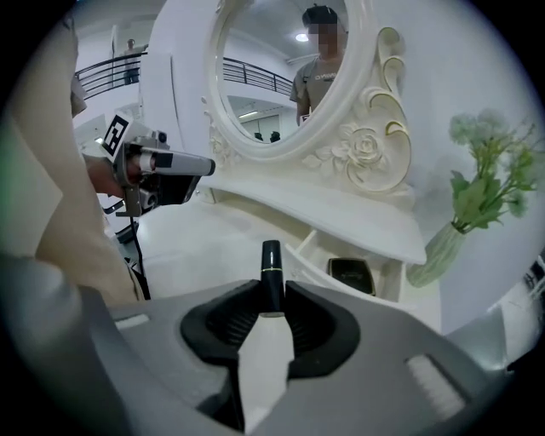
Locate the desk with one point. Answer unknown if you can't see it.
(197, 248)
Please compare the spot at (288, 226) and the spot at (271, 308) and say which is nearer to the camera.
The spot at (271, 308)
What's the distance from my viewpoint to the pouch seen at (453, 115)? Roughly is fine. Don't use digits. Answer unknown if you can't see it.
unknown
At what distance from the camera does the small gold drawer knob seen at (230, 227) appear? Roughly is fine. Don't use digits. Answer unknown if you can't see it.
unknown
